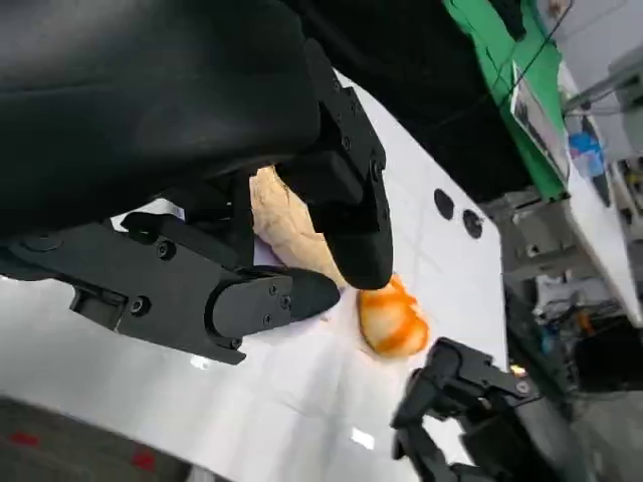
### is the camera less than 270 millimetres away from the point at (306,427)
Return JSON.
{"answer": false}

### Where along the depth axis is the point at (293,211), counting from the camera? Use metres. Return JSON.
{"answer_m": 0.347}

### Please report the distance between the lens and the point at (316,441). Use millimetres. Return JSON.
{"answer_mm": 352}

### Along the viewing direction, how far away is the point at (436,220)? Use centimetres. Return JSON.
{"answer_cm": 62.1}

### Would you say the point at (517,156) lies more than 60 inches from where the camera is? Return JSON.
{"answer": false}

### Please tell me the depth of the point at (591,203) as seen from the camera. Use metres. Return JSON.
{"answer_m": 1.164}

